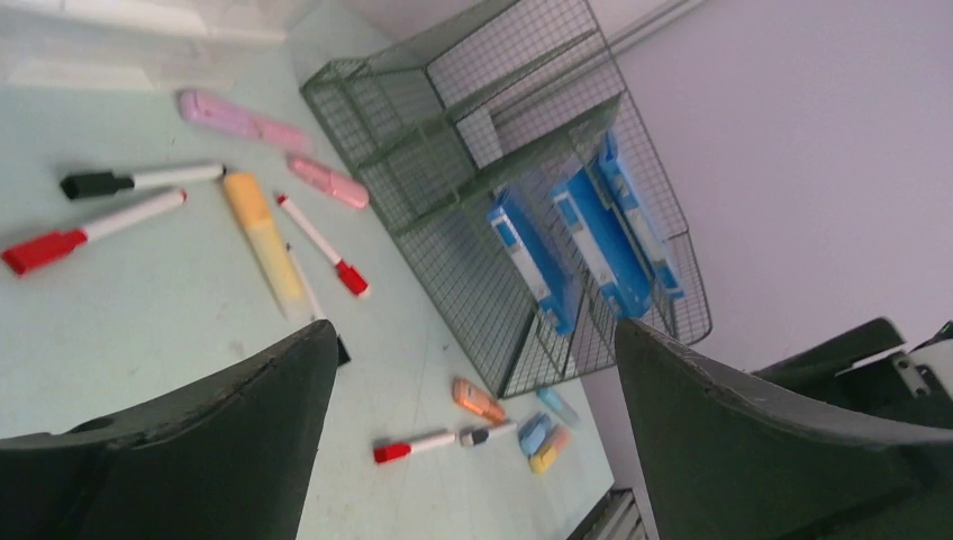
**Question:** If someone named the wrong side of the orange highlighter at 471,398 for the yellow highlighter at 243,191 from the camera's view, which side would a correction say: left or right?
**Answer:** left

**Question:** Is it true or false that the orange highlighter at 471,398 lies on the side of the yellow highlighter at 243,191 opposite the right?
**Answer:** false

